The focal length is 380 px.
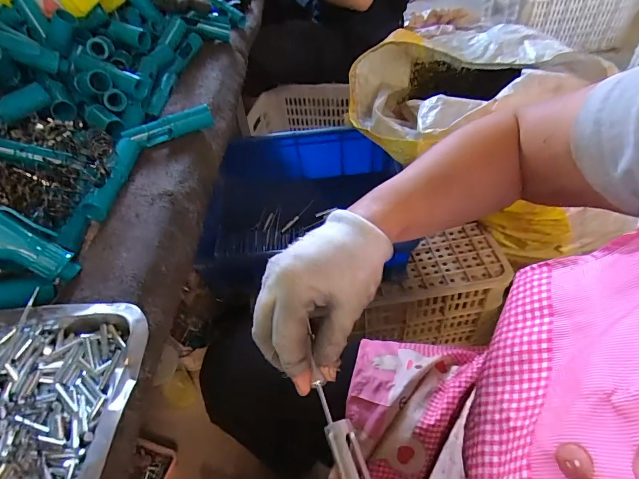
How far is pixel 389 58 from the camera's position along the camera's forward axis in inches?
27.30

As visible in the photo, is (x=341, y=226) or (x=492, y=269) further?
(x=492, y=269)

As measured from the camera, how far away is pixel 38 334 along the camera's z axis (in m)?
0.299

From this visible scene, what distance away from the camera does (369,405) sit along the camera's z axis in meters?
0.399

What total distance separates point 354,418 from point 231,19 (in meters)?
0.863

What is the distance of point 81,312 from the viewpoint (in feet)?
1.005

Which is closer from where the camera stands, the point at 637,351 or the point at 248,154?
the point at 637,351

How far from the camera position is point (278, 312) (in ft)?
0.811

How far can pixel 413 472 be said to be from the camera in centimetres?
38.1

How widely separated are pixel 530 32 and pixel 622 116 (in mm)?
593

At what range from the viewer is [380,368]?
428 mm

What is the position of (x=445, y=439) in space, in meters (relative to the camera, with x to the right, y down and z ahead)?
(0.124, 0.197, 0.379)

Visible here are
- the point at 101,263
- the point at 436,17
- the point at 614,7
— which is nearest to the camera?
the point at 101,263

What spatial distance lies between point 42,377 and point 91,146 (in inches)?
11.40

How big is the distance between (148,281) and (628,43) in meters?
2.636

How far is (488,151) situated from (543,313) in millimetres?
149

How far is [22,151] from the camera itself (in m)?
0.453

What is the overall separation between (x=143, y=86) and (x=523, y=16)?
182.9cm

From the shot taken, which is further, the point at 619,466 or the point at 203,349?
the point at 203,349

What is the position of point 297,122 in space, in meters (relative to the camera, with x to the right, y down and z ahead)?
(-0.084, -0.441, 1.445)

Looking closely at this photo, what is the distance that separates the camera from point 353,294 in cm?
25.9

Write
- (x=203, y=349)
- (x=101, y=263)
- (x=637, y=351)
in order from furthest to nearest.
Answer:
(x=203, y=349) > (x=101, y=263) > (x=637, y=351)

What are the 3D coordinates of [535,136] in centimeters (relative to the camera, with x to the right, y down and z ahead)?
(17.6, -8.4, 31.3)
